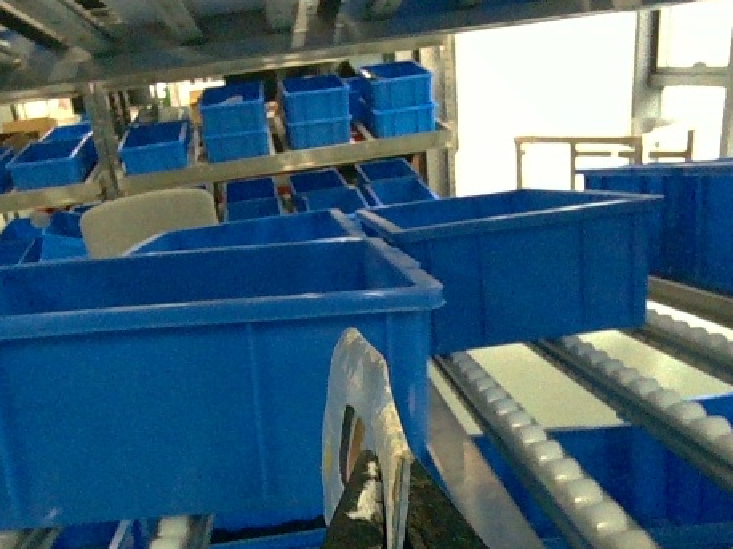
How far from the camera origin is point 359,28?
1045 mm

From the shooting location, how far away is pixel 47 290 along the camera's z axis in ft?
2.46

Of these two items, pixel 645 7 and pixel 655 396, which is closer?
pixel 655 396

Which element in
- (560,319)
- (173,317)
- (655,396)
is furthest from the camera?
(560,319)

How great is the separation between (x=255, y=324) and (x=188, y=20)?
628 mm

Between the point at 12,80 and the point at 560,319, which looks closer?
the point at 560,319

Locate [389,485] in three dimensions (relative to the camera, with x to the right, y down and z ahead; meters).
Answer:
(0.003, 0.028, 0.084)

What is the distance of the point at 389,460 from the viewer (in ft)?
0.28

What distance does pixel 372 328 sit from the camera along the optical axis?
0.45 m

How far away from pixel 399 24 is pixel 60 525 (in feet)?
2.88

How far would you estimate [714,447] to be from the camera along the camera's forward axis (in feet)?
1.82

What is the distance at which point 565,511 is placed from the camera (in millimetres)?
478

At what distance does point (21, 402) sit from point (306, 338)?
0.691 feet

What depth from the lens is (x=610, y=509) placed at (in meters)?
0.46

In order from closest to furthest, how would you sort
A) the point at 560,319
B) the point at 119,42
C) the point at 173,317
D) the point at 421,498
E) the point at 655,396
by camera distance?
the point at 421,498, the point at 173,317, the point at 655,396, the point at 560,319, the point at 119,42

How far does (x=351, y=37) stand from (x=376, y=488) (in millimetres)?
1043

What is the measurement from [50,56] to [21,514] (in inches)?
31.41

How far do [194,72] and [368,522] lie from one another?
3.523ft

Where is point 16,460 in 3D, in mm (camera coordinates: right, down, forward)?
(-258, 137, 450)

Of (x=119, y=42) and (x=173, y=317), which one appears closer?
(x=173, y=317)

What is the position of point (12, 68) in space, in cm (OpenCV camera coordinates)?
(-55.9, -32.6, 100.9)

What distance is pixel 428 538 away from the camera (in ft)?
0.25

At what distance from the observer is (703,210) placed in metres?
0.93
